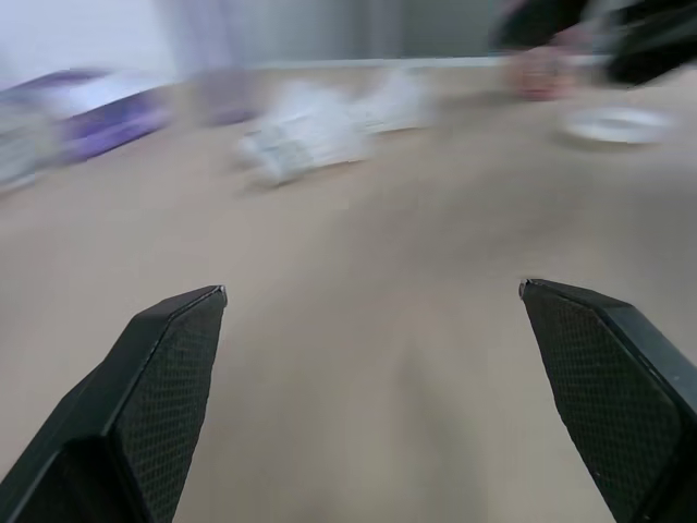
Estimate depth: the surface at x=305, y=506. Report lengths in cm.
Approx. 10.7 cm.

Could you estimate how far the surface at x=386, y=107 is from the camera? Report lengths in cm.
Approx. 37.4 cm.

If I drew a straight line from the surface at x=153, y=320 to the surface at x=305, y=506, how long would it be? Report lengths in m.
Approx. 0.066 m.

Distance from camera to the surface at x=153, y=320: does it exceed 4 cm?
Yes.

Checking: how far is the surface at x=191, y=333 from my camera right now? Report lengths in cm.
Approx. 8.0 cm.

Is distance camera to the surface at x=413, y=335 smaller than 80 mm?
No.

